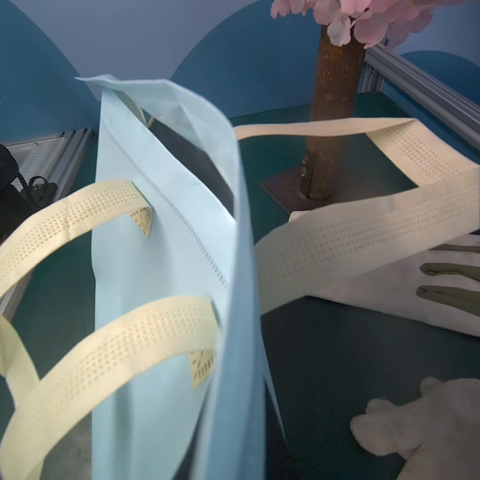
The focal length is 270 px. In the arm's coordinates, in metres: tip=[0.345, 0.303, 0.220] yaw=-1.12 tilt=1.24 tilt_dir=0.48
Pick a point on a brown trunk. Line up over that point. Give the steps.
Brown trunk: pixel (335, 103)
Spot straight below the gripper: (246, 459)
Error right in the picture ≈ 0.126 m
Error up in the picture ≈ 0.297 m
Picture right, in the arm's axes = (cos(yaw), sin(yaw)) = (cos(-1.12), sin(-1.12)) = (0.436, -0.900)
Picture up, in the arm's axes = (-sin(yaw), cos(yaw)) = (0.900, 0.436)
Move = error right * picture right + error up * picture up = 0.126 * (0.436, -0.900) + 0.297 * (0.900, 0.436) = (0.322, 0.016) m
New position = tip + move = (0.345, 0.303) + (0.322, 0.016) = (0.667, 0.319) m
Length of the move = sqrt(0.322^2 + 0.016^2) = 0.322 m
Already lined up (within 0.02 m)? 0.322 >= 0.02, so no
